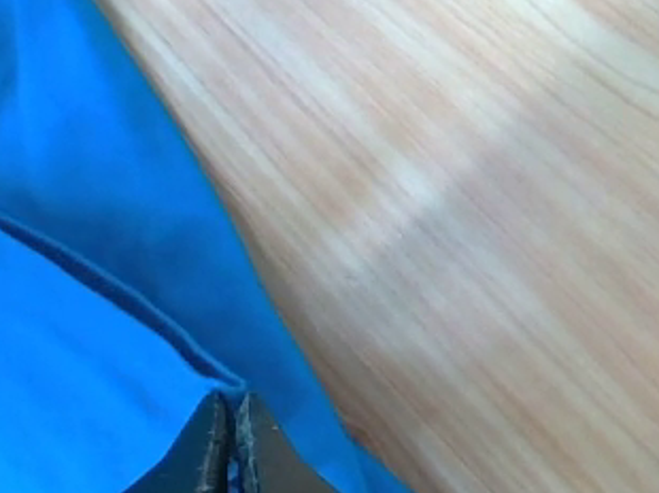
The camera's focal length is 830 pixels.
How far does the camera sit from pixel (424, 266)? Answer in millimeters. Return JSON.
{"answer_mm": 177}
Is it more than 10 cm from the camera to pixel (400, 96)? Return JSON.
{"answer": true}
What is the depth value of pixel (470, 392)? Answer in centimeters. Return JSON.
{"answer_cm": 17.2}
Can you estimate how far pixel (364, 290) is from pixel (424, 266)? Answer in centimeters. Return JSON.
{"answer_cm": 1.4}
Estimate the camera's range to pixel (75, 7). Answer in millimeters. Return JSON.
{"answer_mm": 207}
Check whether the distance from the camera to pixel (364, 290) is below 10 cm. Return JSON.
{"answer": false}
